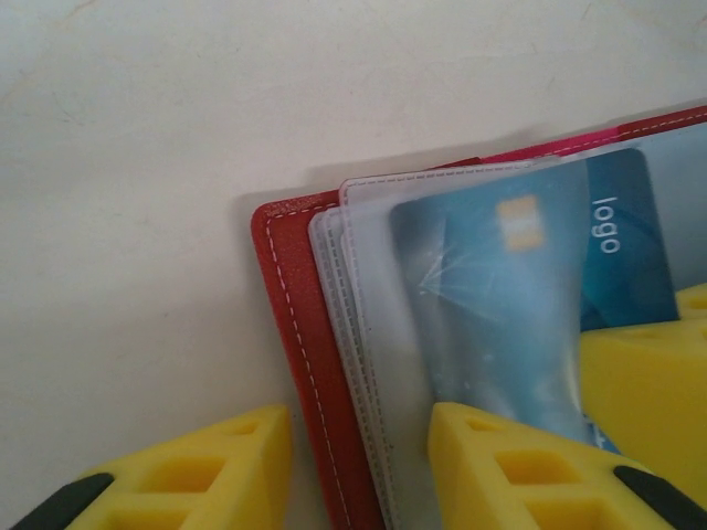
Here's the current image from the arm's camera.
Camera distance of the red card holder located at 289,320 in centimetres? A rough figure will do.
Answer: 9
Camera distance of the blue card located at 519,287 in centimetres? A rough figure will do.
Answer: 10
Camera distance of the spot at 339,214 in centimetres? A rough figure will do.
Answer: 9
Camera distance of the spot at 446,274 in centimetres? A rough figure will do.
Answer: 9
Camera distance of the spot at 206,214 in centimetres? A rough figure will do.
Answer: 10
